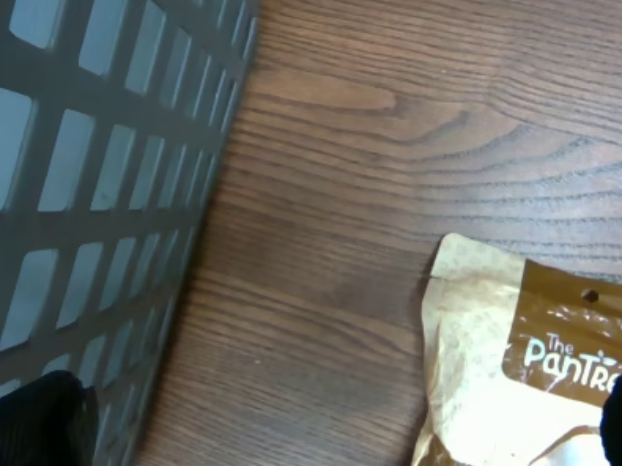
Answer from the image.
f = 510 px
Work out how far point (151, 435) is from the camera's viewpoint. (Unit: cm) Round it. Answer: Its depth is about 31 centimeters.
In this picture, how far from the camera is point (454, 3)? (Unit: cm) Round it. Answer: Roughly 27 centimeters from the viewpoint.
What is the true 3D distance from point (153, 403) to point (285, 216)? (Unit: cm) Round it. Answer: Best guess: 14 centimeters.
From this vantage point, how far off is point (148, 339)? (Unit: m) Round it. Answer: The depth is 0.26 meters.
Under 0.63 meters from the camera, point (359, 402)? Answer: yes
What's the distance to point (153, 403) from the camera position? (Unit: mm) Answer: About 308 millimeters.
